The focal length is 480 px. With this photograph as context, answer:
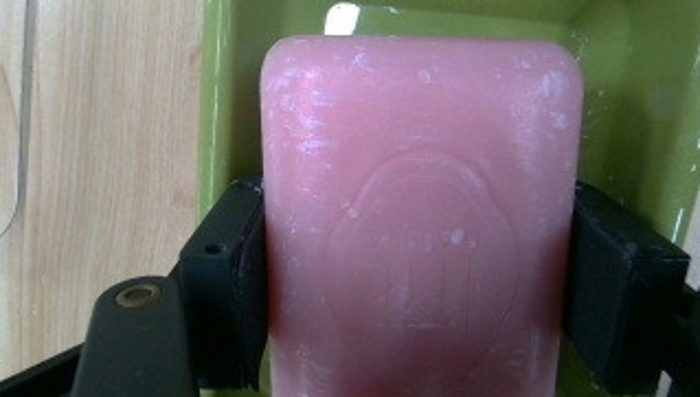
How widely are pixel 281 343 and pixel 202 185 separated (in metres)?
0.03

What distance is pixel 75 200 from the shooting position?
0.458ft

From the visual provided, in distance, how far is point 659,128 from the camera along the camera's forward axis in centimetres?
8.2

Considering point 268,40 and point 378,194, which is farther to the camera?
point 268,40

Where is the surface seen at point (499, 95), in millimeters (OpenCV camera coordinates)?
(21, -15, 67)

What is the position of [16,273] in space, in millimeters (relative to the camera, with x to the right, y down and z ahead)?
(-102, 23, 147)

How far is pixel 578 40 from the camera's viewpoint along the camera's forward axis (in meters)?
0.10

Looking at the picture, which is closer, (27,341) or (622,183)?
(622,183)

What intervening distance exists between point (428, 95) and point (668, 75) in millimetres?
47

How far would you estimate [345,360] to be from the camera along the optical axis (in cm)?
7.5

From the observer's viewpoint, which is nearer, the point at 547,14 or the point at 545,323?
the point at 545,323

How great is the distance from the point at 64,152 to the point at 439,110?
116 millimetres

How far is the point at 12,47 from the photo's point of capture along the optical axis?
13.3cm

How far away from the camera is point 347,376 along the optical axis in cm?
7.6

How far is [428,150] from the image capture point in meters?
0.07

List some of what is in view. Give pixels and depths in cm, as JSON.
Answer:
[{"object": "shallow green soap dish", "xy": [685, 71], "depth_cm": 7.7}]

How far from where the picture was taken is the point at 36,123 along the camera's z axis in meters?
0.14

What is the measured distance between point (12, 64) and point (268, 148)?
4.15 inches
